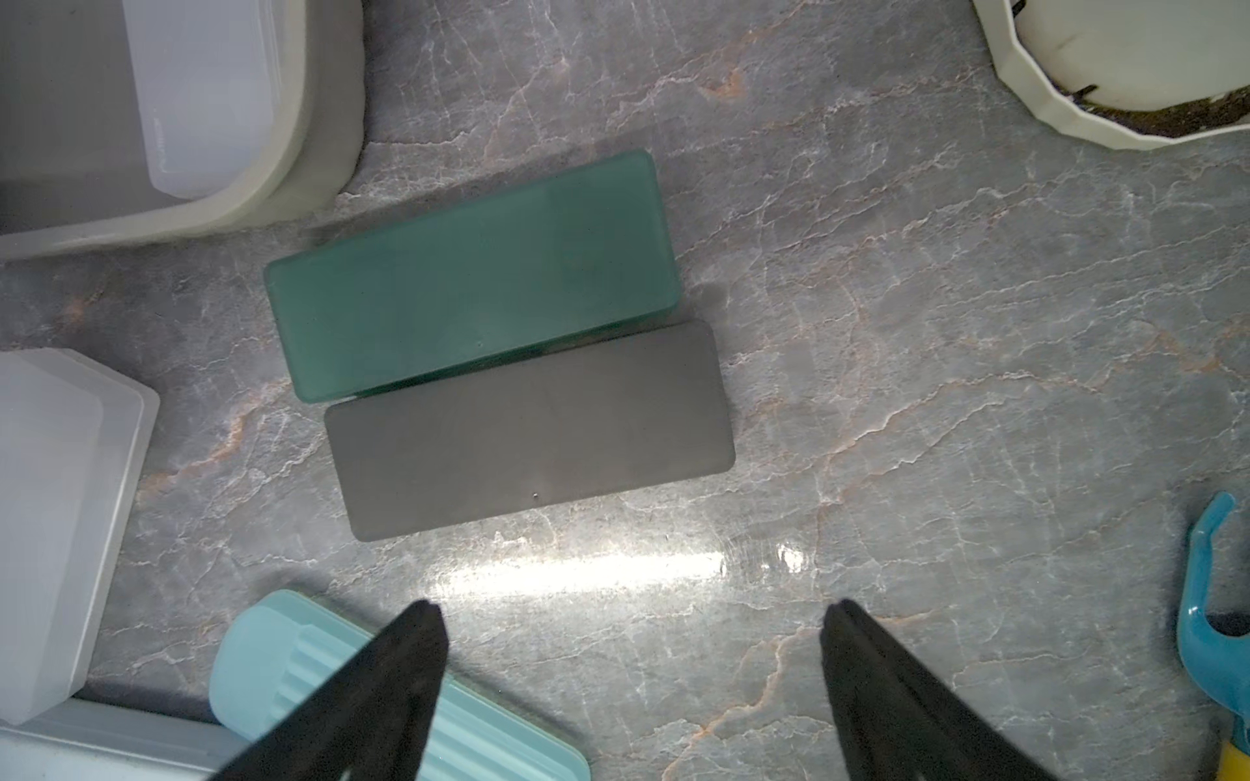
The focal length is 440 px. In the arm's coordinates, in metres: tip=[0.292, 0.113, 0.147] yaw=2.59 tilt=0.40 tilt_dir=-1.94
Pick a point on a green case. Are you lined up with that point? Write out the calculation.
Green case: pixel (440, 294)
Going straight down, the gripper lands at: (646, 482)
Error right in the picture ≈ -0.096 m
Error up in the picture ≈ 0.080 m
Picture right, in the arm's axes = (cos(yaw), sin(yaw)) = (cos(2.59), sin(2.59)) = (-0.852, 0.524)
Picture up, in the arm's axes = (-sin(yaw), cos(yaw)) = (-0.524, -0.852)
Move = error right × picture right + error up × picture up = -0.096 × (-0.852, 0.524) + 0.080 × (-0.524, -0.852) = (0.040, -0.118) m
Target = tip + move = (0.292, 0.113) + (0.040, -0.118) = (0.332, -0.005) m
Length of the move = √(0.040² + (-0.118)²) = 0.125 m
Lined up (within 0.02 m)? 0.125 ≥ 0.02, so no
